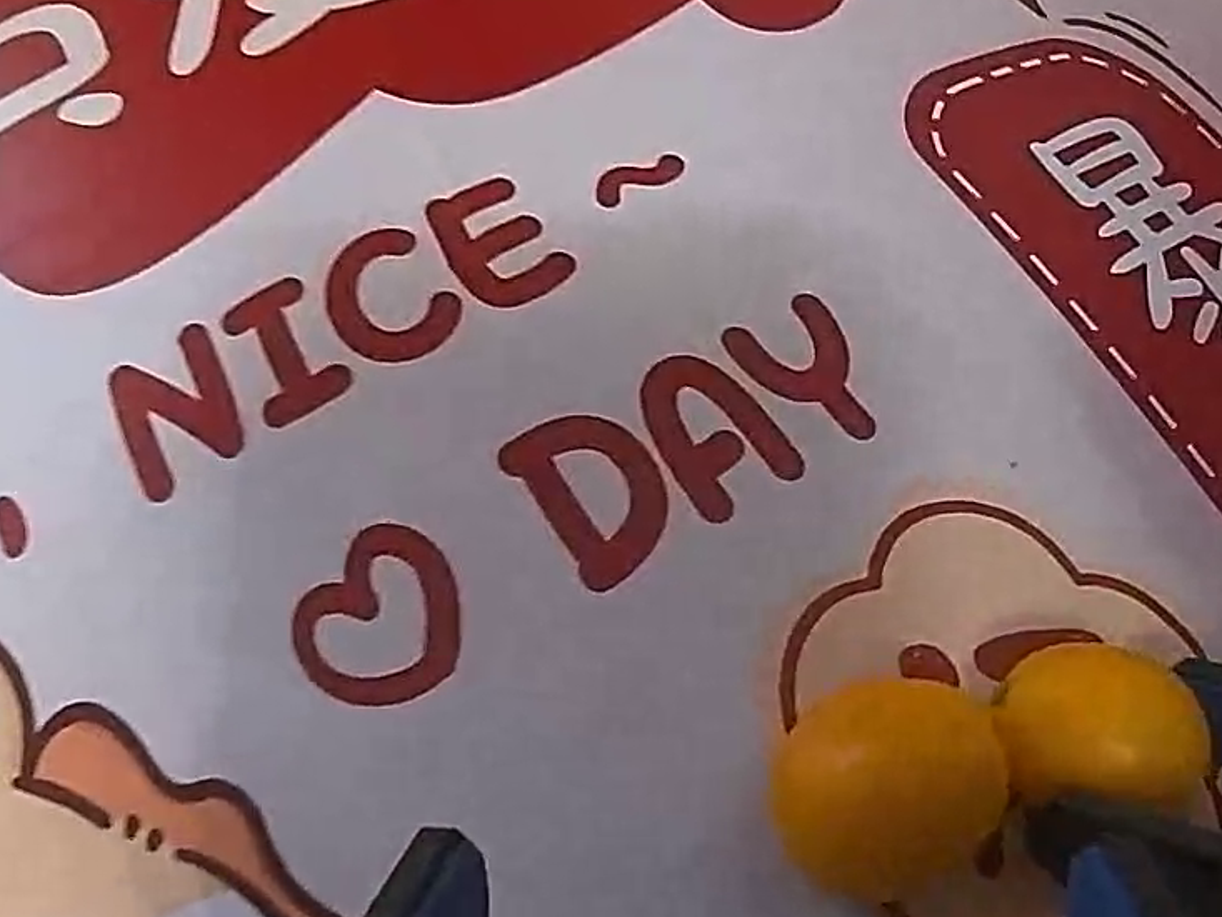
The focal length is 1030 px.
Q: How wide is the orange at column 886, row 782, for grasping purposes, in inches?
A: About 1.4 inches, judging by the image.
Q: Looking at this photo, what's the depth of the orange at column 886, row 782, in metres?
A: The orange at column 886, row 782 sits about 0.140 metres away.
